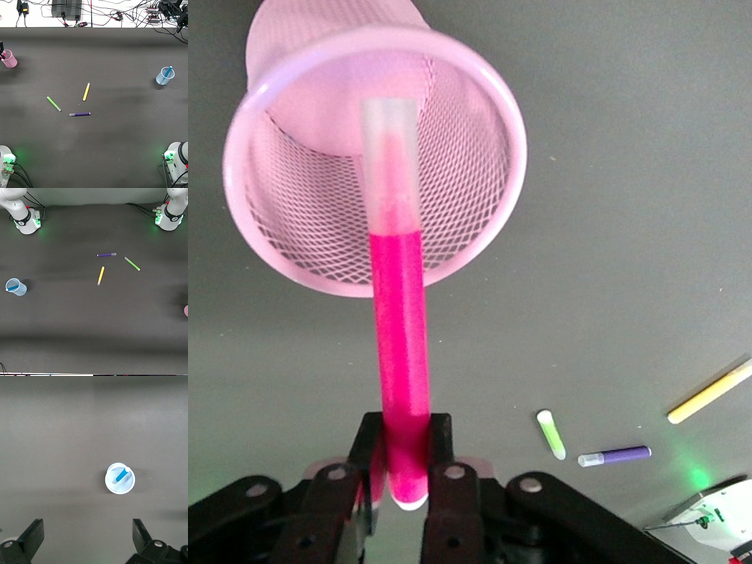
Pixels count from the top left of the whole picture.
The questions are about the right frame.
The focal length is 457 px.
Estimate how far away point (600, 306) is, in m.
0.382
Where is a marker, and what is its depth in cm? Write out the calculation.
Location: (399, 331)
Opposite edges: (387, 96), (407, 510)
Size in pixels = √((407 − 387)² + (510 − 96)²) = 414 px
Real size ≈ 12.6 cm
Depth = focal length × real size ÷ size in pixels = 457 × 12.6 ÷ 414 = 13.9 cm
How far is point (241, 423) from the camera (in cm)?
36.0
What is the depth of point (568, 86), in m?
0.234
